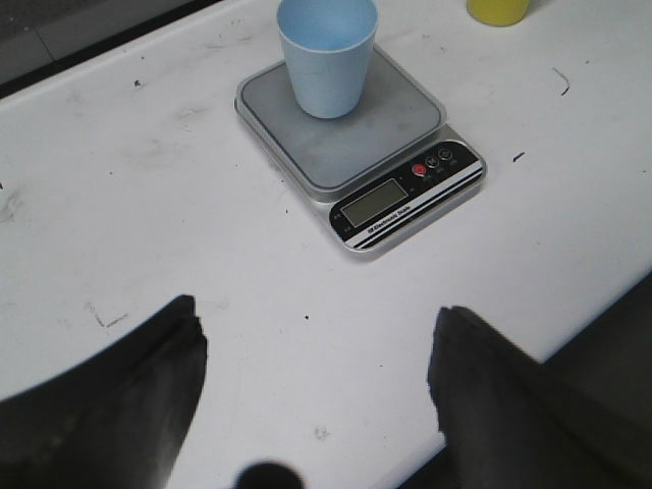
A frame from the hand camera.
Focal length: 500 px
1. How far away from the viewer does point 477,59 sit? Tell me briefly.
About 0.517 m.
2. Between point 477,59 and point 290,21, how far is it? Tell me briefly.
0.225 m
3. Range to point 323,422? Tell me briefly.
That's 0.341 m.
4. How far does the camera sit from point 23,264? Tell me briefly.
The depth is 0.406 m.
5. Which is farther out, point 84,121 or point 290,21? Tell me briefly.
Point 84,121 is more distant.
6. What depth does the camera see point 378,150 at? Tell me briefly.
Roughly 0.414 m.
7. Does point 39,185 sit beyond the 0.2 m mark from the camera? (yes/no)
yes
